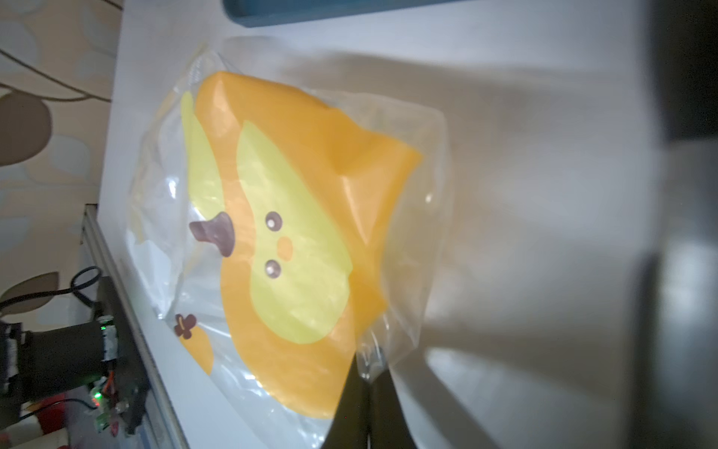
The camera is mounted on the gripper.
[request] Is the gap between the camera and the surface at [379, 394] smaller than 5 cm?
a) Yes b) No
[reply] b) No
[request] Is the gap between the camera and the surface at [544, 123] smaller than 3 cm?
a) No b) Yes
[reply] a) No
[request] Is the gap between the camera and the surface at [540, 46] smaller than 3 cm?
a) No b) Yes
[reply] a) No
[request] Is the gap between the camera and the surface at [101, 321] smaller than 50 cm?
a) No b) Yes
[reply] b) Yes
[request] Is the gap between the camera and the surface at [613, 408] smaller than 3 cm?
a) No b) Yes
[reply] a) No
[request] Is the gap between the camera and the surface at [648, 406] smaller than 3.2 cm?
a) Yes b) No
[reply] b) No
